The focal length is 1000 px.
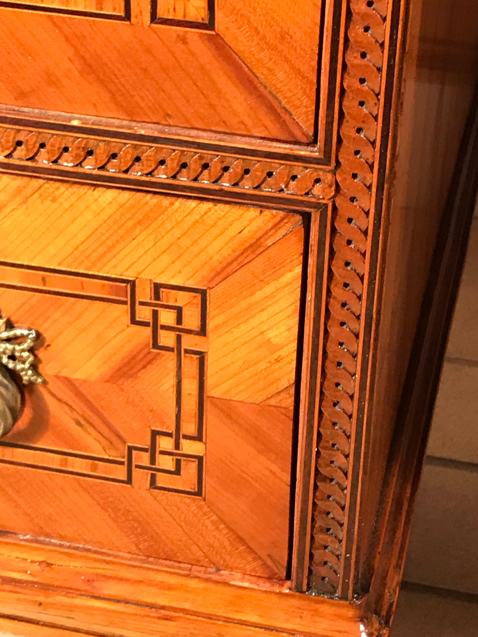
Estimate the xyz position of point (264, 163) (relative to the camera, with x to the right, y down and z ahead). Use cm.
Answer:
(1, -8, 49)

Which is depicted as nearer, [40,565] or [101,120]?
[101,120]

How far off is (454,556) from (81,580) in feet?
1.25

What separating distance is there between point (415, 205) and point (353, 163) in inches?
7.1

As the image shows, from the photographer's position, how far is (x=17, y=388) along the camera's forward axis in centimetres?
58

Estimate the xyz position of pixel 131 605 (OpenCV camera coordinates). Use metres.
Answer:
(-0.07, 0.18, 0.62)

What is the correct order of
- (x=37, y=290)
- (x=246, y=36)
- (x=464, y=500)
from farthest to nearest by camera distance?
1. (x=464, y=500)
2. (x=37, y=290)
3. (x=246, y=36)

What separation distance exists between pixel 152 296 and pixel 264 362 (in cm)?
7

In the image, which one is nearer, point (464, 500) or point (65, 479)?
point (65, 479)

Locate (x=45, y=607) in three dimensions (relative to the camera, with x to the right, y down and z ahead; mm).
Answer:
(-120, 180, 626)

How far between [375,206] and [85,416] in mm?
217

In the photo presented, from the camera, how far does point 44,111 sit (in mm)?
511

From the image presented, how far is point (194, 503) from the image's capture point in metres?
0.60

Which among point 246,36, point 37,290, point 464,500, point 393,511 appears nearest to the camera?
point 246,36

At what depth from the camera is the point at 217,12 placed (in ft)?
1.53

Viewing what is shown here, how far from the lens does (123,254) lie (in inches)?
21.2

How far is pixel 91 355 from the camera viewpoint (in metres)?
0.57

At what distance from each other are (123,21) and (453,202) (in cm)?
66

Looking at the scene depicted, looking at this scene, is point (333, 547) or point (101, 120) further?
point (333, 547)

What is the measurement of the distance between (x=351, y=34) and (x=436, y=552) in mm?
552

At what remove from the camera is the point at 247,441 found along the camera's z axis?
0.57m

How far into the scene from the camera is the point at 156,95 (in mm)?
492

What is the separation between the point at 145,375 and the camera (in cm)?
57
